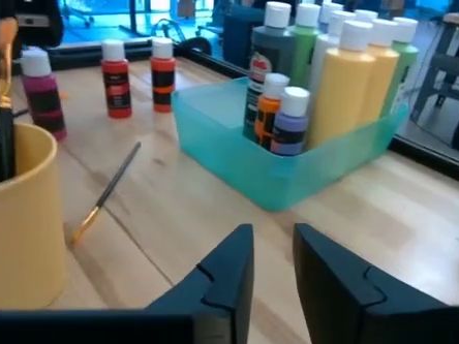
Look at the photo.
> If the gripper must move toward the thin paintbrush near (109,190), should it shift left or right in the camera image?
left
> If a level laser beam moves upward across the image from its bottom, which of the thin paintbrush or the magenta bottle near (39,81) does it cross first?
the thin paintbrush
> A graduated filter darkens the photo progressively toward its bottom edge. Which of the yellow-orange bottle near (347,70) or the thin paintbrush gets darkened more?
the thin paintbrush
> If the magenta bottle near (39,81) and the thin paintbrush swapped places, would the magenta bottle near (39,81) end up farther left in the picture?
no
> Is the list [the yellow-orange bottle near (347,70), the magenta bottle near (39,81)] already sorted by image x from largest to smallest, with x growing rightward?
yes
